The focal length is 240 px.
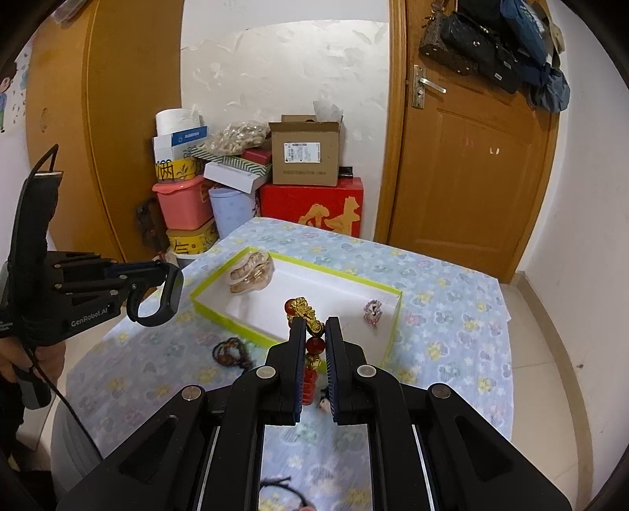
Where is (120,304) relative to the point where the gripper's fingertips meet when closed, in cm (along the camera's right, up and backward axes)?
(-14.3, 0.7, -0.5)

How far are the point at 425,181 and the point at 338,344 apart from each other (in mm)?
1008

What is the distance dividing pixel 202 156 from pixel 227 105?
305 mm

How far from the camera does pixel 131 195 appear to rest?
0.71 metres

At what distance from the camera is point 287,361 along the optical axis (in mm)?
80

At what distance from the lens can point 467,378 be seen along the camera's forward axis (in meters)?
0.24

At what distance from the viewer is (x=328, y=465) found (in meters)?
0.17

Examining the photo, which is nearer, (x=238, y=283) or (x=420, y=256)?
(x=238, y=283)

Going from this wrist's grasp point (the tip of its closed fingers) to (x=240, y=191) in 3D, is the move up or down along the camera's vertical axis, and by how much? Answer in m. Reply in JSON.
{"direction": "up", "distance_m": 0.295}

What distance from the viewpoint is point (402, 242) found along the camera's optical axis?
1091 millimetres

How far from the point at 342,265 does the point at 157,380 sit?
35.5 centimetres

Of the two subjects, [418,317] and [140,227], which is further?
[140,227]

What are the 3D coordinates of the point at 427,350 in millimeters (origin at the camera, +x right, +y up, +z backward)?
(154, -117, -284)

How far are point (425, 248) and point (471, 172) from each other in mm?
433

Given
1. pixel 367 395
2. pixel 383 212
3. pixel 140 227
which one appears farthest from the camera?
pixel 383 212

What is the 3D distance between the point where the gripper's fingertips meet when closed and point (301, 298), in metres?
0.02

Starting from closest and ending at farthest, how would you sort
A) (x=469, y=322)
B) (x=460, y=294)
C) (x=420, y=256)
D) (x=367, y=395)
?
(x=367, y=395) < (x=469, y=322) < (x=460, y=294) < (x=420, y=256)

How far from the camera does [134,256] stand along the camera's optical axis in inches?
30.32

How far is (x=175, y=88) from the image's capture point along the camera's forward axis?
750 millimetres

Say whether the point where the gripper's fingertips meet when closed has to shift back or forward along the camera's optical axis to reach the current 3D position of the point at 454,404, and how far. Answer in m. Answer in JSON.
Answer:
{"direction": "back", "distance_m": 0.078}

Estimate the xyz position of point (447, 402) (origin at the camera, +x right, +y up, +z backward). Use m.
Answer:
(0.038, -0.039, -0.052)

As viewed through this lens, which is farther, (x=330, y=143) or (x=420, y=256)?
(x=330, y=143)

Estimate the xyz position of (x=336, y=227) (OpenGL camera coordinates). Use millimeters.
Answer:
(94, 145, -954)

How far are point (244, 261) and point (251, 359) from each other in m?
0.17

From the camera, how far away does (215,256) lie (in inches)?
18.09

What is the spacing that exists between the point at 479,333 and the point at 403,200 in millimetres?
784

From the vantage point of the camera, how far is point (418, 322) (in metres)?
0.33
